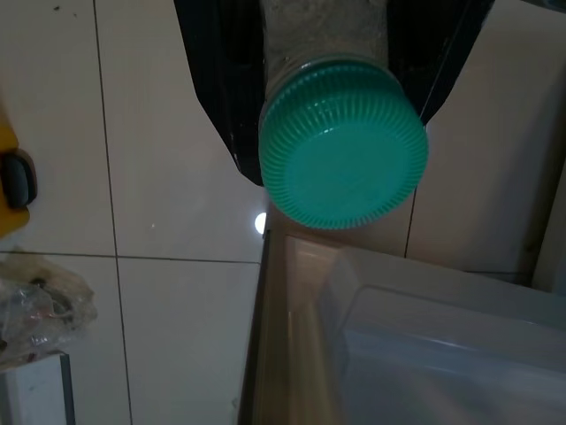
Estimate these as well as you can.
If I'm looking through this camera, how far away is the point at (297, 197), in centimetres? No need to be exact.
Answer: Looks like 7 centimetres.
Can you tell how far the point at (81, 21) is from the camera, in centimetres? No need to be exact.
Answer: I'd say 60 centimetres.
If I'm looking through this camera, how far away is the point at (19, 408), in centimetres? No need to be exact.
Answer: Its depth is about 78 centimetres.
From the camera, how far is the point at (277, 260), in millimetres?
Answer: Its depth is about 472 millimetres.
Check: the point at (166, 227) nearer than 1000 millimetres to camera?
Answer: yes
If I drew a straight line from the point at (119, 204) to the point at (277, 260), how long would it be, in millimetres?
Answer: Straight line: 393 millimetres.
